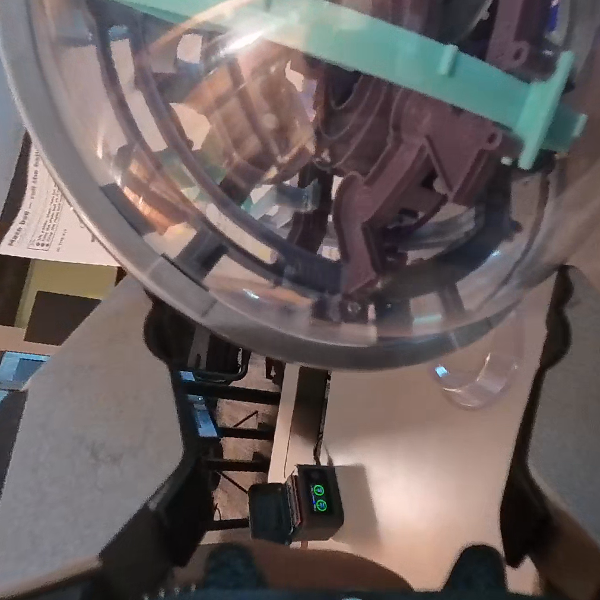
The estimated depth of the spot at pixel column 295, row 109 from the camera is 3.3 inches.
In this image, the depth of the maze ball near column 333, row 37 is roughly 2.9 inches.
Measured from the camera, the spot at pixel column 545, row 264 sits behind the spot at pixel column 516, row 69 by 0.9 inches.
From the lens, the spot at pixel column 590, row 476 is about 2.6 inches away.
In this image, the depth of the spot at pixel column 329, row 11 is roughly 2.9 inches.
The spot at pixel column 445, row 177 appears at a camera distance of 3.3 inches.
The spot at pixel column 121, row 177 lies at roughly 3.6 inches from the camera.
